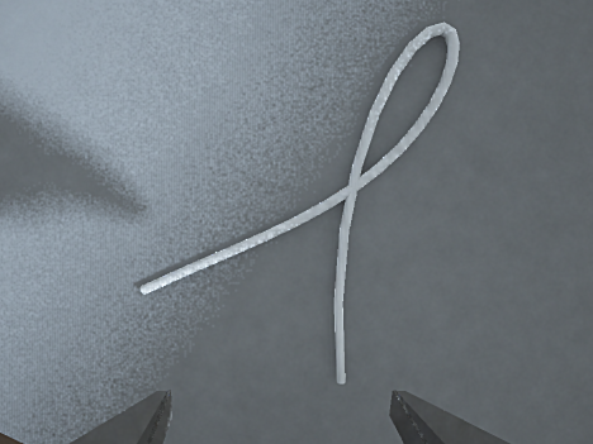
Report the depth value at the point at [340, 359]. Measure in inches. Answer in a sentence.
Answer:
Relative to the camera, the point at [340, 359] sits at a depth of 8.8 in.
Taking the point at [72, 248] as the closer one, how much farther is the point at [499, 395] in inches? Answer in a sentence.
Answer:
Along the viewing axis, the point at [499, 395] lies beyond the point at [72, 248] by 2.7 in.
Compute the depth of the point at [241, 304] in camera coordinates. Measure in inches. Answer in a sentence.
Answer:
The image puts the point at [241, 304] at a depth of 8.3 in.
What's the depth of the point at [513, 39] in this frame in inches? Tell me briefly.
Answer:
The point at [513, 39] sits 8.2 in from the camera.
From the camera, how far is the point at [195, 373] in inches? Tell me briefly.
Answer:
The point at [195, 373] sits 8.5 in from the camera.
At what distance from the camera does the point at [134, 171] appear in inches? Answer in a sentence.
Answer:
In this image, the depth of the point at [134, 171] is roughly 7.3 in.
How much distance lies between the point at [72, 248] and the point at [513, 39], point to point in inches? Answer in a sentence.
Answer:
The segment joining the point at [72, 248] and the point at [513, 39] has a length of 11.8 in.
Work out how far the point at [340, 359] is from the point at [134, 171]. Measure in inches. Answer in a sentence.
Answer:
The direct distance between the point at [340, 359] and the point at [134, 171] works out to 7.4 in.
